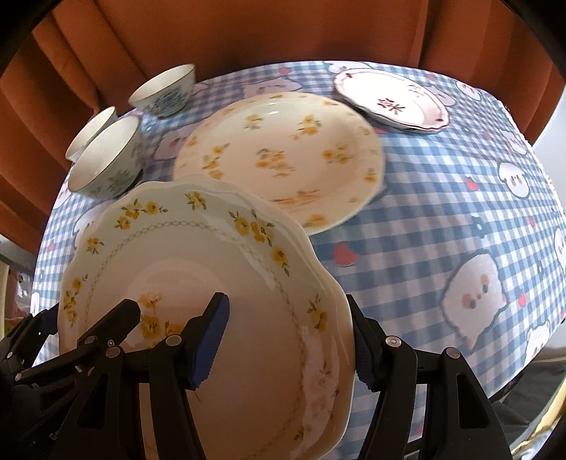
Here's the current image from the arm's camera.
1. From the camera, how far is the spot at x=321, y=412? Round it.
7 centimetres
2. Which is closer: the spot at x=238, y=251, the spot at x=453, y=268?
the spot at x=238, y=251
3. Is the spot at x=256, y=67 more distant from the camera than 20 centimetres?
yep
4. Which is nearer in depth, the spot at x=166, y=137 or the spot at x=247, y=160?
the spot at x=247, y=160
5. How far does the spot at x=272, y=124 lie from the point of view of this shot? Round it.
23 centimetres
